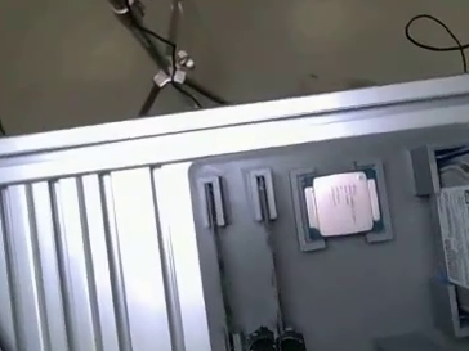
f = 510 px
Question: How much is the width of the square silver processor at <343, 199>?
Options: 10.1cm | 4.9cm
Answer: 4.9cm

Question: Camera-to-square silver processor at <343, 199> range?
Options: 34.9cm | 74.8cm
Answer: 34.9cm

